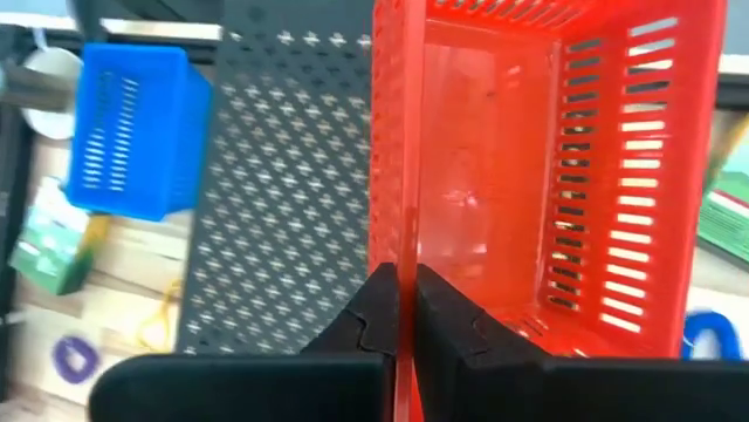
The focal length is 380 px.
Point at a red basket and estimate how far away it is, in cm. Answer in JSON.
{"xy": [544, 95], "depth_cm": 18.2}
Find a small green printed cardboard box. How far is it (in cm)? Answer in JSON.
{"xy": [59, 245], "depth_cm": 39.5}
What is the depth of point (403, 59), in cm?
9.7
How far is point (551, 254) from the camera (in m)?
0.187
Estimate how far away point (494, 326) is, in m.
0.069
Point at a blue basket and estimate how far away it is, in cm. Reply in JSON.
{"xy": [144, 92], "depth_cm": 39.4}
